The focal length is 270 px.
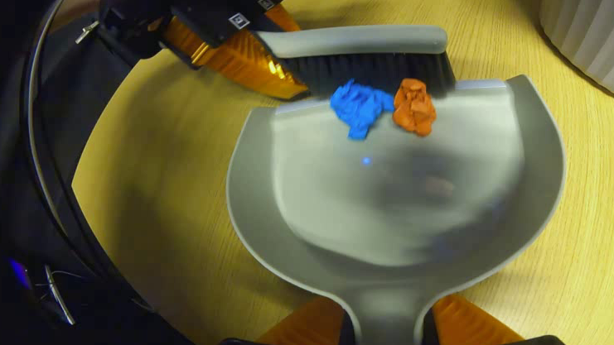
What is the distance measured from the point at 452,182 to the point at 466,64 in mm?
112

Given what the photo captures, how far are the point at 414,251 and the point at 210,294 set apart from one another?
16.4cm

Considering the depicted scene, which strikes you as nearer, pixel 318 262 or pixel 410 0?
pixel 318 262

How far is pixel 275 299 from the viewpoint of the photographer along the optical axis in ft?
0.526

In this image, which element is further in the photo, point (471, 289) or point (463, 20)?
point (463, 20)

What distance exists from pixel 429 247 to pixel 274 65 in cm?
16.4

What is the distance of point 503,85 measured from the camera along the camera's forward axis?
12.2 cm

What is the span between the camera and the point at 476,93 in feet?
0.426

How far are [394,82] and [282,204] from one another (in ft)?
0.365

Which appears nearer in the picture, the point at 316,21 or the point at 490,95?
the point at 490,95

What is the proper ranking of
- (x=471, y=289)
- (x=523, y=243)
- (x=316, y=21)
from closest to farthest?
(x=523, y=243) → (x=471, y=289) → (x=316, y=21)

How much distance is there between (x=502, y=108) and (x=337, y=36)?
4.38 inches

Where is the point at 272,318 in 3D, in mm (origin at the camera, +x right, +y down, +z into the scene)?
(-32, 111, 157)

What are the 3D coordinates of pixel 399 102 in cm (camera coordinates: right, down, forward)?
(5.3, -4.8, 14.6)

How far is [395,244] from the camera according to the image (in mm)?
131

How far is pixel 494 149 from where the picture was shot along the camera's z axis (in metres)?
0.121

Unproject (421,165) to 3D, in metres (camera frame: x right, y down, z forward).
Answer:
(0.064, -0.005, 0.139)

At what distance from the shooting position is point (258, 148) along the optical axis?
7.03 inches

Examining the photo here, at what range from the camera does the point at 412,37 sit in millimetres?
119

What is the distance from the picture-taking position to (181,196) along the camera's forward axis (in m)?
0.231

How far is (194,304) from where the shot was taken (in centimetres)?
19.0

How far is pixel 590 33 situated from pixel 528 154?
126 mm

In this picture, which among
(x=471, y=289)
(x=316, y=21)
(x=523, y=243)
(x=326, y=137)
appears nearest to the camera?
(x=523, y=243)
